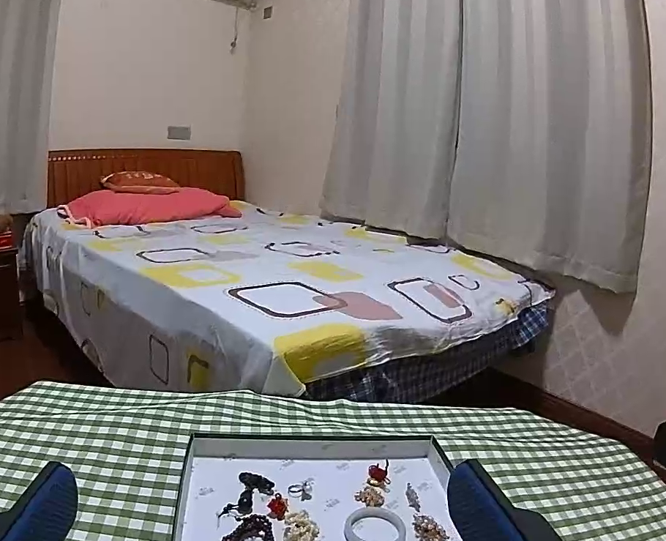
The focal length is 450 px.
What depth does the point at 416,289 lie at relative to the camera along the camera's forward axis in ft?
4.420

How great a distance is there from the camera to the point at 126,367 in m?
1.190

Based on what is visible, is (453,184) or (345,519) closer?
(345,519)

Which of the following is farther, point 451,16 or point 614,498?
point 451,16

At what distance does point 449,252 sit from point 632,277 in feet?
2.757

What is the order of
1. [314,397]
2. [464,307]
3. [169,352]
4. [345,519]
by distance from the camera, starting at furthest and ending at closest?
[464,307] → [169,352] → [314,397] → [345,519]

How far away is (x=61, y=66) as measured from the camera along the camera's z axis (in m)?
2.107

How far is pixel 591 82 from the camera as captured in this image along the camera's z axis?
1.516 metres

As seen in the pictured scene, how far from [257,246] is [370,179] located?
0.893 meters

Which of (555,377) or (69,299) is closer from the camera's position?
(69,299)

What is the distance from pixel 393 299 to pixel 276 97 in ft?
7.161

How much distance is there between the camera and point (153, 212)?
2162 millimetres

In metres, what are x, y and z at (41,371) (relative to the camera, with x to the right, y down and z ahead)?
(-1.241, 0.402, 1.603)

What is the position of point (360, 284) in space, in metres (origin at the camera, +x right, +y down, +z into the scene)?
(0.078, 0.038, 1.278)

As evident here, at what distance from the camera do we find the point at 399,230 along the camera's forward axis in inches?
87.57

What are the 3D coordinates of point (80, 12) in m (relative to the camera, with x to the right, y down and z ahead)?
(-1.410, -1.646, 2.092)

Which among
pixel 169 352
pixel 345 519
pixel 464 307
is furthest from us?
pixel 464 307

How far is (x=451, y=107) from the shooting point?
1982 mm

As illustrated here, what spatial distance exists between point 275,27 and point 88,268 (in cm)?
226.7

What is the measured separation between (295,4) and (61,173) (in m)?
1.856

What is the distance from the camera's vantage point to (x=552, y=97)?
161.9 cm

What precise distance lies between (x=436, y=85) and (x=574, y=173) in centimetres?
75.2

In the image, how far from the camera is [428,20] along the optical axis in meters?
1.967
